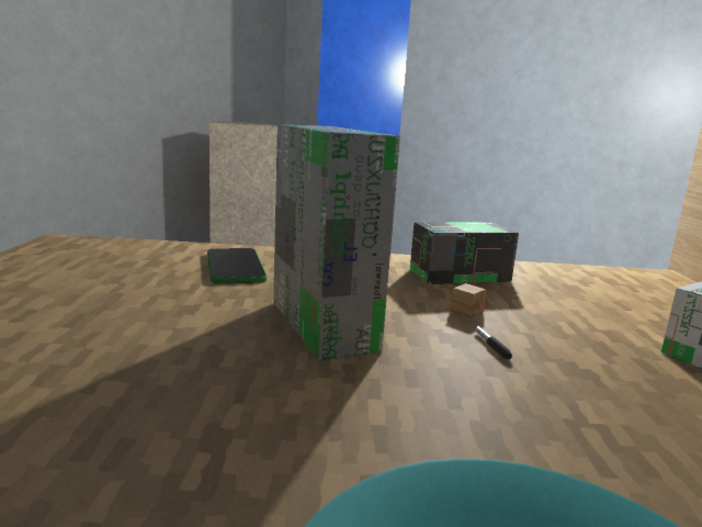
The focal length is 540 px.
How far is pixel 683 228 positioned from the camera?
0.861 meters

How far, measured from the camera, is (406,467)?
31.8 cm

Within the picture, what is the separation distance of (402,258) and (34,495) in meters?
0.621

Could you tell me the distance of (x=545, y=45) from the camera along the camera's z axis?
2.537 meters

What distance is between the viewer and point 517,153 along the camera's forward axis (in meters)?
2.710

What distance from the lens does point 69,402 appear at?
39.8cm

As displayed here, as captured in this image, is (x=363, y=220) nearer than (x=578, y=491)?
No

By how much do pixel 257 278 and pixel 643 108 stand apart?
227.4cm

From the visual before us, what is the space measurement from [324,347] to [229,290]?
0.216m

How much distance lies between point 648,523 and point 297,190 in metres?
0.375

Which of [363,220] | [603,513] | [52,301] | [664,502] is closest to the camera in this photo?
[603,513]

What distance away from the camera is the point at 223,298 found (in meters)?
0.630

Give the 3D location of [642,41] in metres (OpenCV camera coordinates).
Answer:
(1.247, -0.951, 2.301)

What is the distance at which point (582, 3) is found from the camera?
7.909 feet

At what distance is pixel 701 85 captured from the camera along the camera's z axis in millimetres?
2205

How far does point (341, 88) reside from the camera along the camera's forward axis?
6.878ft

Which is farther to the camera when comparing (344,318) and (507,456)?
(344,318)

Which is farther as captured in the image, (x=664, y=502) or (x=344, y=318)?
(x=344, y=318)

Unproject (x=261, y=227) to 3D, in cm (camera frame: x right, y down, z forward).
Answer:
(-42.6, -17.0, 256.3)

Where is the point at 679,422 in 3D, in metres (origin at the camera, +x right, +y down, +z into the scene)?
(0.259, 0.125, 0.424)

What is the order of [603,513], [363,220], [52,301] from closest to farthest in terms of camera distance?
[603,513] → [363,220] → [52,301]

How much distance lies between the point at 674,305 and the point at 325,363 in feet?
1.160

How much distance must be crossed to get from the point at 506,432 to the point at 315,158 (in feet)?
0.883
